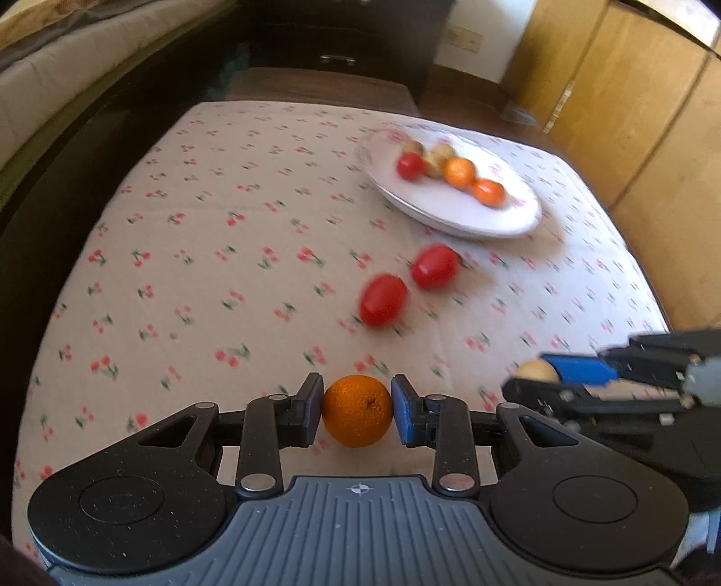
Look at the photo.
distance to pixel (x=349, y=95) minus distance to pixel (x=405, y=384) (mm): 296
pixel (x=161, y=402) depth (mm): 154
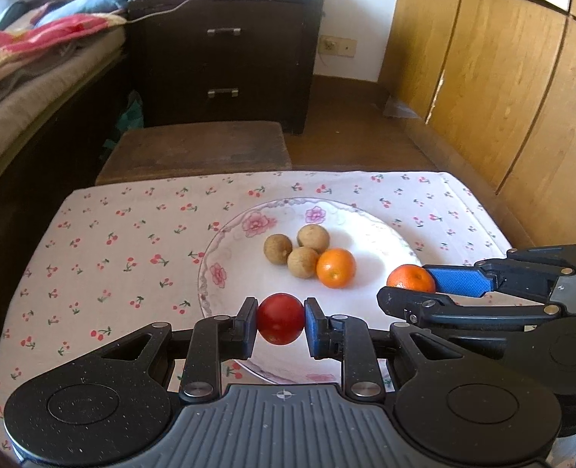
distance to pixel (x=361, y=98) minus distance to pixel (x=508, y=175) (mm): 642
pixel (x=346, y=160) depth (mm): 888
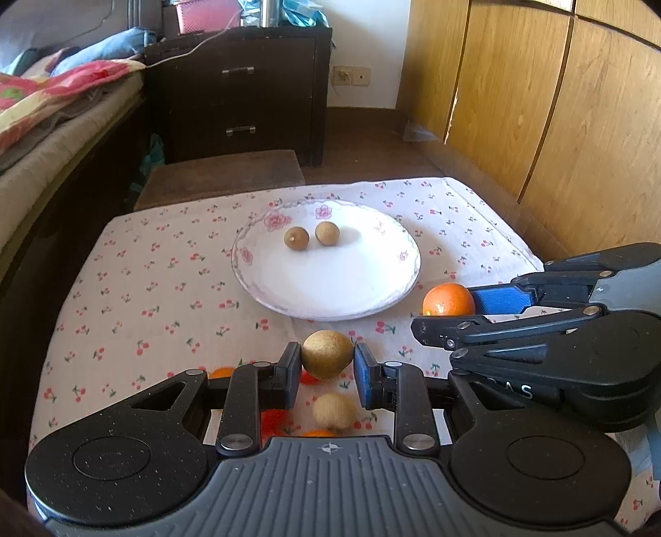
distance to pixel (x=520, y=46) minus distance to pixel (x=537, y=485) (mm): 512
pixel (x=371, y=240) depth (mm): 348
